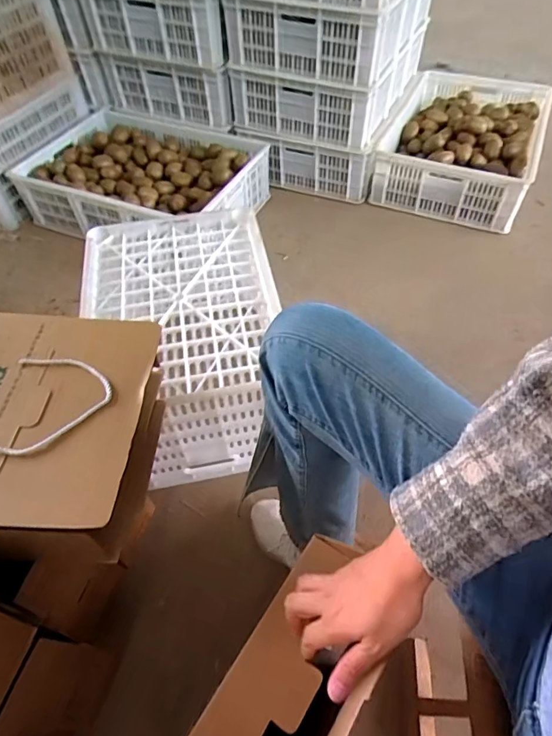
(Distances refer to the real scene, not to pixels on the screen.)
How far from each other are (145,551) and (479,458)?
674 mm

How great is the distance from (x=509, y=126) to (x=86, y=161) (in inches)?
47.48

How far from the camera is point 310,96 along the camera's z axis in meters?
1.18

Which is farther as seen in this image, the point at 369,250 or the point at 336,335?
the point at 369,250

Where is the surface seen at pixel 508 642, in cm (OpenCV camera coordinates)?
(20.5, 24.2, 40.2)

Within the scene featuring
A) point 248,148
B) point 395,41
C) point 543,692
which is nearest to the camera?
point 543,692

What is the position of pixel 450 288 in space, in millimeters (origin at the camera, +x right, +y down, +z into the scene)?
(455, -205, 1199)

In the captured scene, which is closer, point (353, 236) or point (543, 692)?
point (543, 692)

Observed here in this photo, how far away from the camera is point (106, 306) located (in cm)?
84.1

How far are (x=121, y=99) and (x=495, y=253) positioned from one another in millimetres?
1188

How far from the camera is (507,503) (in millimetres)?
343

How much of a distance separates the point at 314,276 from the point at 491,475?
0.97m

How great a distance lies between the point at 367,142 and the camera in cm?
122.9

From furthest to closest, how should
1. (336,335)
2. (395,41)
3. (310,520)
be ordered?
(395,41) > (310,520) > (336,335)

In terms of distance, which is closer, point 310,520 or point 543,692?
point 543,692

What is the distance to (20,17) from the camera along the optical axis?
1229mm

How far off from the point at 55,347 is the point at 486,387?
898 mm

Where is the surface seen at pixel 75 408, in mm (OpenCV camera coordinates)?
(-230, 47, 537)

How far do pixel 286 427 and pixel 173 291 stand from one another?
1.436ft

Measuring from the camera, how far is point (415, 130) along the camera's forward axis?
1.37 meters

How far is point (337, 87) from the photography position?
113.5 cm

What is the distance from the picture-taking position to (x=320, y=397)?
1.535 feet

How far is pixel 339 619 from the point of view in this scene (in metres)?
0.39
